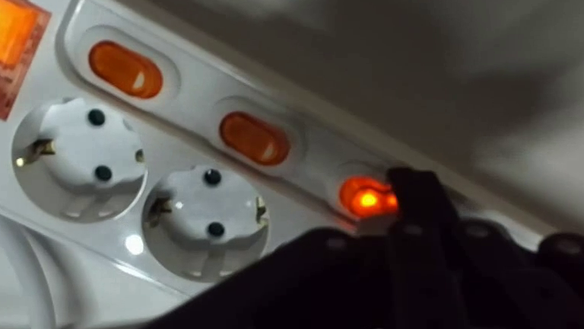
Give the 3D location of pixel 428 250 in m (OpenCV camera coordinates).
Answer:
(0.029, 0.018, 0.118)

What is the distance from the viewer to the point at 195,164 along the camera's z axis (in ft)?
0.554

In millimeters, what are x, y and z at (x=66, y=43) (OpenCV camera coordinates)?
(-64, -35, 161)

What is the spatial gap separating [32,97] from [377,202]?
106mm

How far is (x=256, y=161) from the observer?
0.168m

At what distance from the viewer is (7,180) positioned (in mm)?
171

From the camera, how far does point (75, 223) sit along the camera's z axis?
17.4 centimetres

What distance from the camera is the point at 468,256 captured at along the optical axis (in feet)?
0.388

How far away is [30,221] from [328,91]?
0.346ft

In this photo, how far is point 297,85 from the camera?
19.6cm

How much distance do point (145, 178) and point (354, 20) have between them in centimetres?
8.8

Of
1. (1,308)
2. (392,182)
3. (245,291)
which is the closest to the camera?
(245,291)

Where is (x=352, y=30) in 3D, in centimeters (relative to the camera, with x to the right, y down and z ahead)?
(2.1, -4.7, 19.2)

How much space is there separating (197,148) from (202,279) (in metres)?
0.044

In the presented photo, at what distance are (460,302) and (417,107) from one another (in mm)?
116

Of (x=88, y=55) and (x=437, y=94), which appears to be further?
(x=437, y=94)

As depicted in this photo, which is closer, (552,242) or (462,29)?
(552,242)

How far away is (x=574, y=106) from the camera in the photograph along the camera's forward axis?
0.199 m

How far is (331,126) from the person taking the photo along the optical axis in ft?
0.550

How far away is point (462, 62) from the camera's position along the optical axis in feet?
0.640

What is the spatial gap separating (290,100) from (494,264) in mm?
79

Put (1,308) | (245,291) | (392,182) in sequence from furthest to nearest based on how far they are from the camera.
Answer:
(1,308), (392,182), (245,291)

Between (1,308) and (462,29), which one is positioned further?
(1,308)
